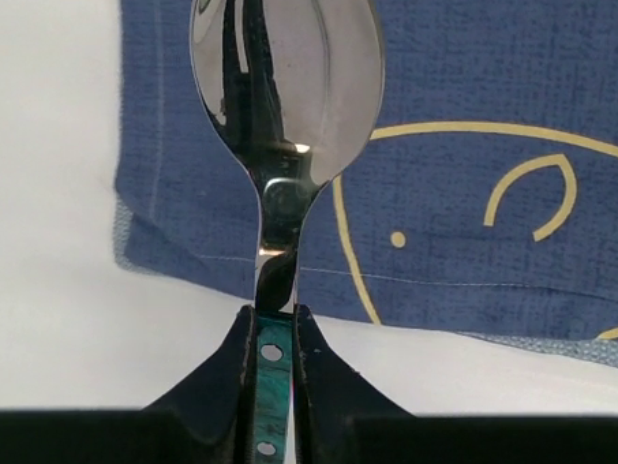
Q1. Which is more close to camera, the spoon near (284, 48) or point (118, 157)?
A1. The spoon near (284, 48).

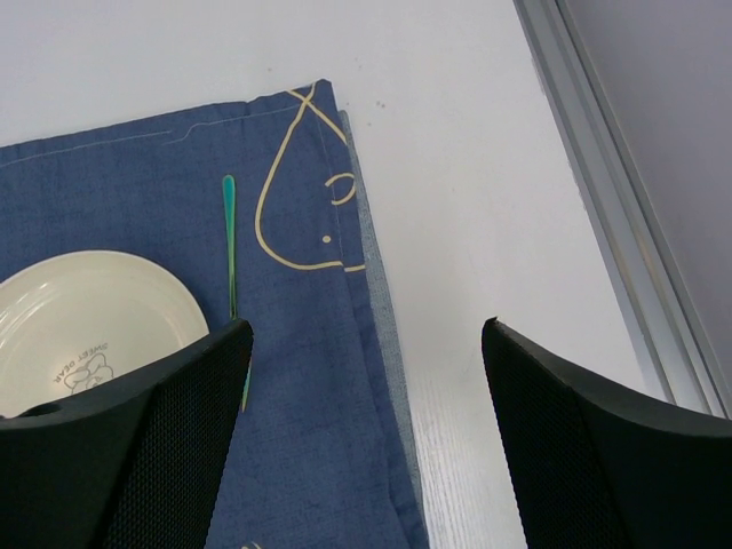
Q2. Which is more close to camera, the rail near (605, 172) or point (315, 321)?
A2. Point (315, 321).

